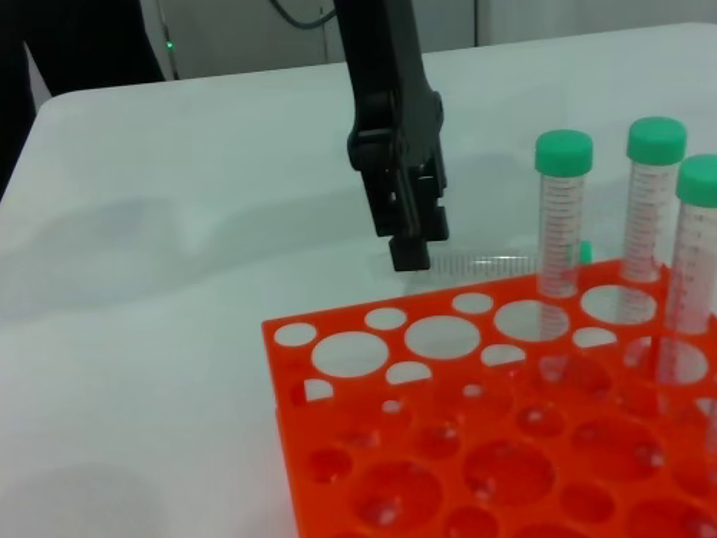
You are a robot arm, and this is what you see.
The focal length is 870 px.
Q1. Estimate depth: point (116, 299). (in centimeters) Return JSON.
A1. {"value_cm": 49.0}

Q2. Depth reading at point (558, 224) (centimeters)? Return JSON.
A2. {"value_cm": 34.5}

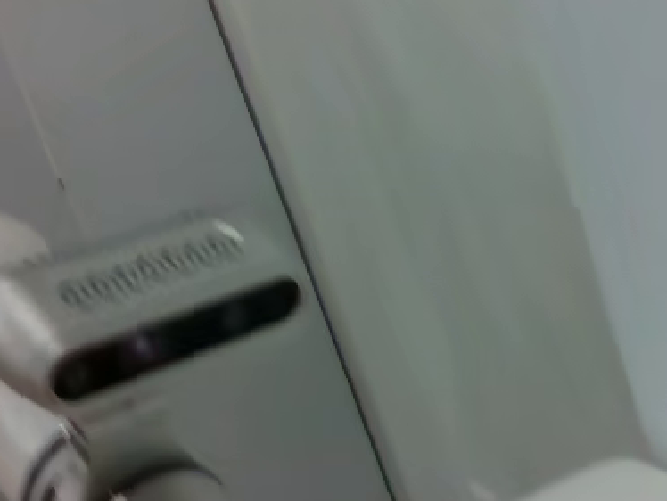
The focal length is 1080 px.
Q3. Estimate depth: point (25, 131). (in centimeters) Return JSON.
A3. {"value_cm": 172.2}

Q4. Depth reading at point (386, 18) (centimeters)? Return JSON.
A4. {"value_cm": 123.1}

